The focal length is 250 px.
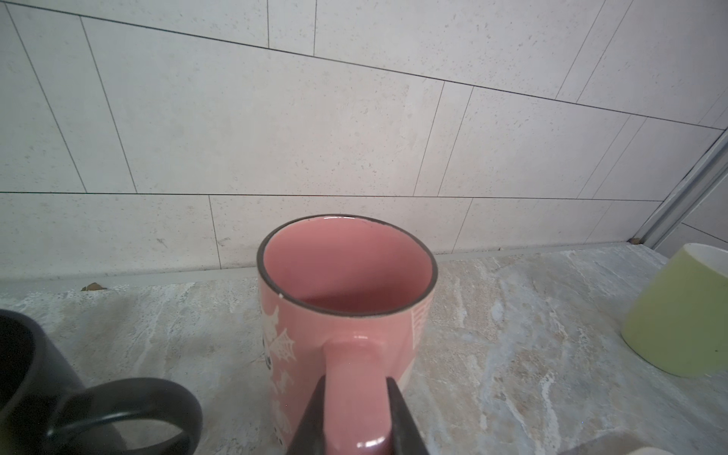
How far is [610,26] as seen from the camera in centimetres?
27.7

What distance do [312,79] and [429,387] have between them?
264 mm

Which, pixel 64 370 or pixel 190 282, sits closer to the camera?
pixel 64 370

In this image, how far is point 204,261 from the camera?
286 millimetres

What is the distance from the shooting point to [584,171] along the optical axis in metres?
0.389

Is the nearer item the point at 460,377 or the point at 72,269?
the point at 460,377

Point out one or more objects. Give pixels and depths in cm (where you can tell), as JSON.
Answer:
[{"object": "counter", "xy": [512, 334], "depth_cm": 25.7}, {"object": "black mug", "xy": [23, 374]}]

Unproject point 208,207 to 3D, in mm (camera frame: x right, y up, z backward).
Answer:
(-149, 30, -260)

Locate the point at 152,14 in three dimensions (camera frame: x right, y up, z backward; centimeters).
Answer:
(-14.3, 15.0, -18.1)

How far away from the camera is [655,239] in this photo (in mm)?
500

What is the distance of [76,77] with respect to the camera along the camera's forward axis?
0.185 m

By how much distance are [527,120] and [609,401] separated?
0.285 metres

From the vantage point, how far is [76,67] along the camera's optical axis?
18.3 centimetres

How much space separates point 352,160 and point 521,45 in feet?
0.679

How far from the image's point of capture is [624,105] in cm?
34.1

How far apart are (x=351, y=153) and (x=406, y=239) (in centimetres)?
17.9

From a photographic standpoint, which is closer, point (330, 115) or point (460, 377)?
point (460, 377)

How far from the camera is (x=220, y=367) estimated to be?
18.9 cm
